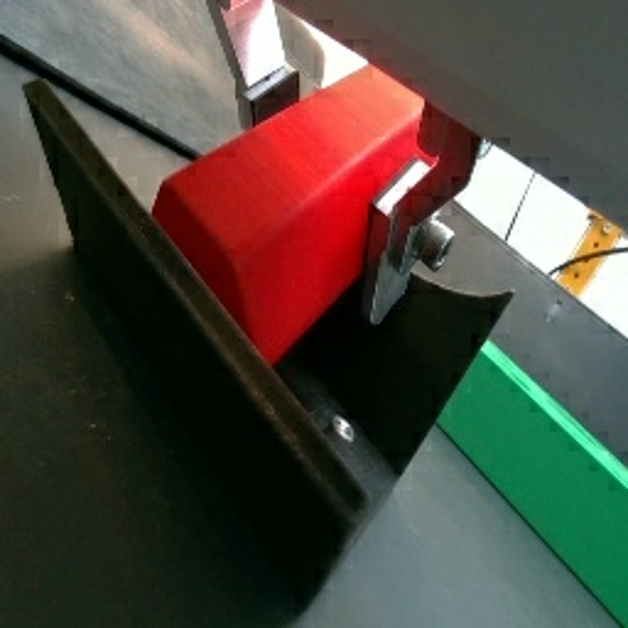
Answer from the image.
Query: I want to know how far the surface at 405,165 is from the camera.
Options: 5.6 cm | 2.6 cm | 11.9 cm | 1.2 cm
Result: 11.9 cm
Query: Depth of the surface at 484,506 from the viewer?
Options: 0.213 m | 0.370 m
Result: 0.213 m
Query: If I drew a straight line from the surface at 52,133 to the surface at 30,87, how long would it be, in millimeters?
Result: 14 mm.
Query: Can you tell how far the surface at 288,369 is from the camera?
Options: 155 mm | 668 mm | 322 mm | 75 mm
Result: 155 mm
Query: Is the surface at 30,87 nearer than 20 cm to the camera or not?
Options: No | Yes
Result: Yes
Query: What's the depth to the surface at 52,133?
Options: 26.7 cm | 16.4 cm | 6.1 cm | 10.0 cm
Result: 10.0 cm
